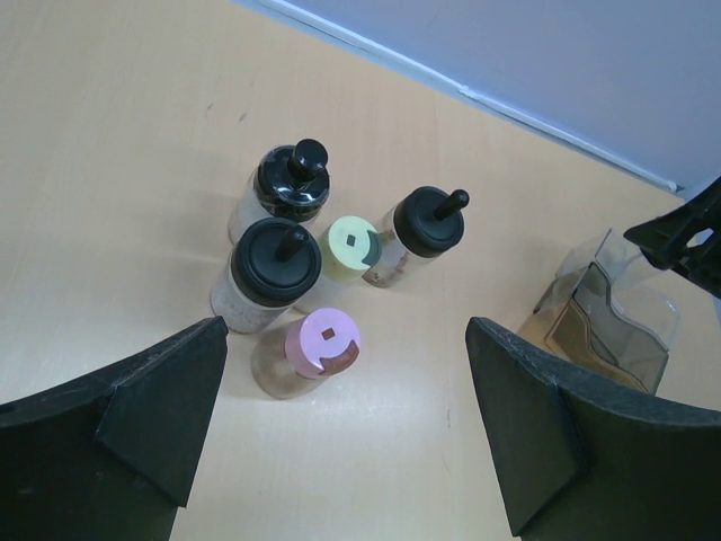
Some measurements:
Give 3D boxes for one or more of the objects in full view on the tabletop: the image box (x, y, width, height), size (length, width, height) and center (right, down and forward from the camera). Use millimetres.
clear plastic container: [251, 309, 109, 90], [61, 50, 106], [-47, 66, 350] mm

